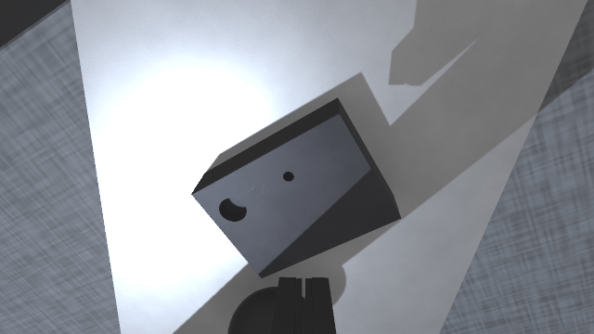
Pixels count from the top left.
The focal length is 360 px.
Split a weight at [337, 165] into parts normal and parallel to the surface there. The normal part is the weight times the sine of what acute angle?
approx. 90°
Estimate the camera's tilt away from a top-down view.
approx. 27°
